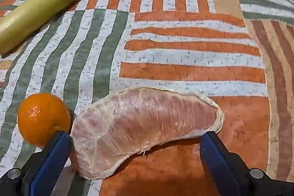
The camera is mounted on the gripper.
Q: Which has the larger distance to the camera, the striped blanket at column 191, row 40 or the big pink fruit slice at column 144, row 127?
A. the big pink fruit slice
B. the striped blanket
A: B
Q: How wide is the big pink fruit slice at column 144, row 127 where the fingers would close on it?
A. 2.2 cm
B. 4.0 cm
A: B
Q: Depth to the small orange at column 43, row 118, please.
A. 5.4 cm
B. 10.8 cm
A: B
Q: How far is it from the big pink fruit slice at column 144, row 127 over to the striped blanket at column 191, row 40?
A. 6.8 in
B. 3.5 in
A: B
